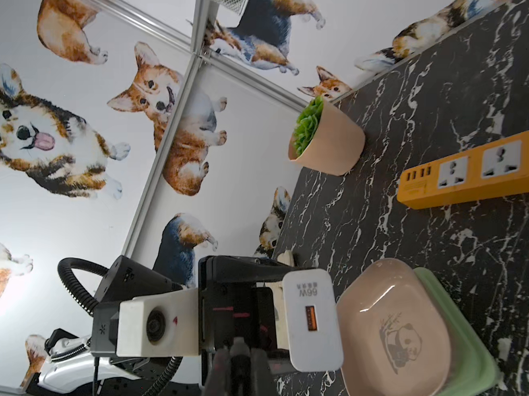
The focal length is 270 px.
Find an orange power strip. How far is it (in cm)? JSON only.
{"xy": [507, 167], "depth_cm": 28.0}
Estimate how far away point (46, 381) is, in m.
0.391
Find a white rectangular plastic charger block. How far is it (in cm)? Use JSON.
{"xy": [308, 290], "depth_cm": 15.1}
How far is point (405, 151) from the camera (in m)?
0.458
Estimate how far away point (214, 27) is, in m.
0.708
